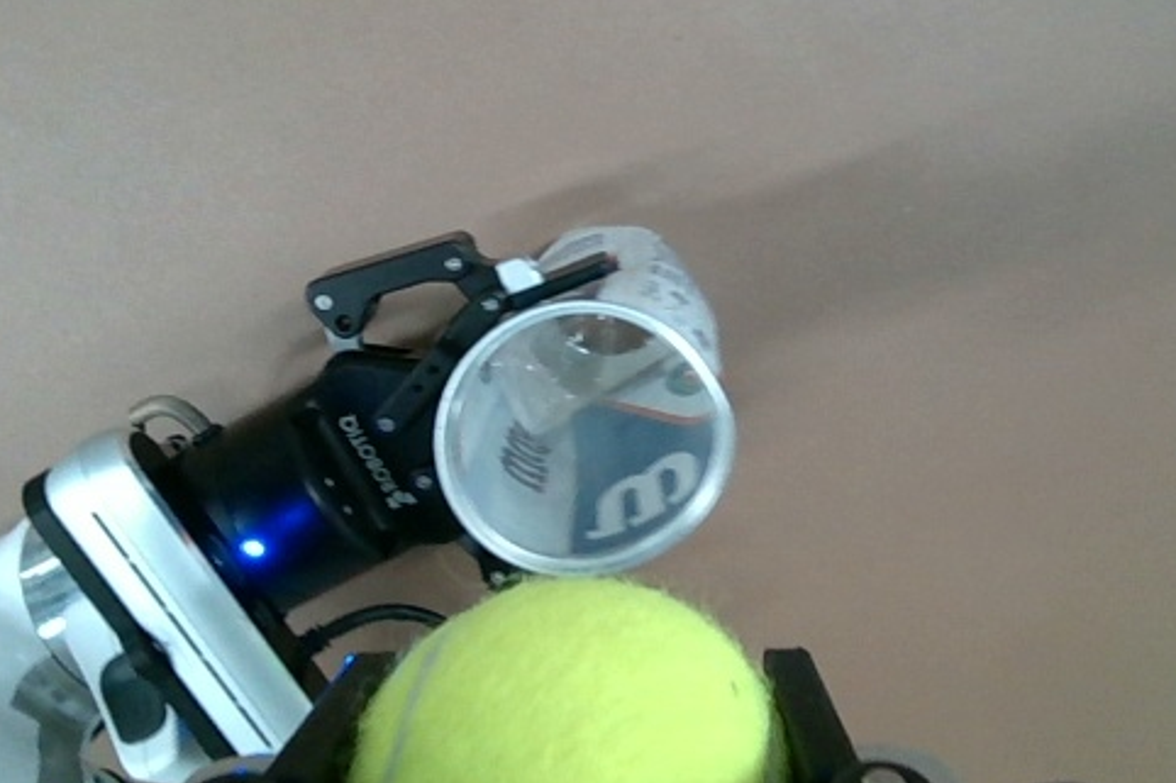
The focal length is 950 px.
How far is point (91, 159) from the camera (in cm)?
42.4
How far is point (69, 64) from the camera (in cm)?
41.3
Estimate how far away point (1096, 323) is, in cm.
45.9
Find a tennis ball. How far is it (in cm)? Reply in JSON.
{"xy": [569, 764], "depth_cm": 11.0}
